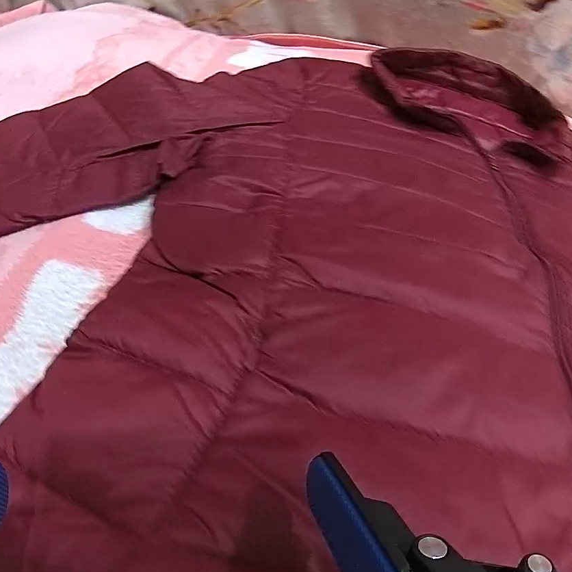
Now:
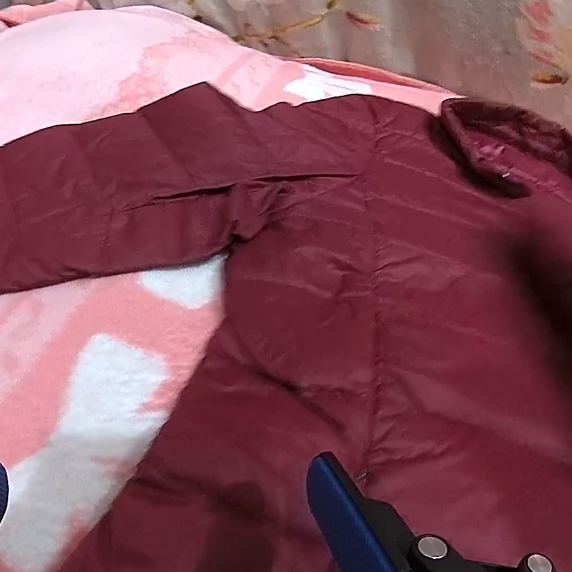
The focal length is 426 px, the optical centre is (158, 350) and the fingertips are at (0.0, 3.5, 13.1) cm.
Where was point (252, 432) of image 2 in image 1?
[160, 306]
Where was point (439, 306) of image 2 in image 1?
[346, 211]
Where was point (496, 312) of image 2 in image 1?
[406, 213]
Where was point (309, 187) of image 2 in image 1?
[232, 134]
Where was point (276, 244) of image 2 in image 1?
[194, 177]
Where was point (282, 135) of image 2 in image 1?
[211, 97]
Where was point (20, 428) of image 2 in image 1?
out of view
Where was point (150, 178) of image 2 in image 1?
[97, 143]
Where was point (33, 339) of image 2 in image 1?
out of view
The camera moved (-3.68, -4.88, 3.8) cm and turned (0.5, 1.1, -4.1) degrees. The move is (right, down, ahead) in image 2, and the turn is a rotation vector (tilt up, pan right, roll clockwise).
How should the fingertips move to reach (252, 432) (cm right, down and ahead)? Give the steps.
Match in image 1: (160, 306)
Lens distortion: small
Corrected for the turn = (160, 306) rotated by (-0.5, -1.1, 4.1) degrees = (155, 310)
Disparity in y = 310 − 432 = -122 px
Pixels from centre = 310 − 350 = -40 px
Depth = (focal length × move down − pixels from centre × move ahead) / disparity = (426 × (-4.88) − (-40) × 3.8) / (-122) = (-2078.88 − (-152)) / (-122) = -1926.88 / (-122) = 15.8 cm
Right of the camera = (x − centre x) × depth / focal length = (252 − 158) × 15.8 / 426 = 3.5 cm
Down from the camera = (y − centre y) × depth / focal length = (432 − 350) × 15.8 / 426 = 3.0 cm
From the fingertips = (right, down, depth) − fingertips = (3.5, 3.0, 15.8) − (0.0, 3.5, 13.1) = (3.5, -0.5, 2.7) cm
Between the fingers? no
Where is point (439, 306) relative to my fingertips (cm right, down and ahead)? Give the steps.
Match in image 1: (346, 211)
Lens distortion: too large to triangulate
Depth ≈ 18.8 cm
Right of the camera ≈ 14.8 cm
Down from the camera ≈ -2.4 cm
From the fingertips = (right, down, depth) − fingertips = (14.8, -2.4, 18.8) − (0.0, 3.5, 13.1) = (14.8, -5.9, 5.7) cm
Between the fingers? no
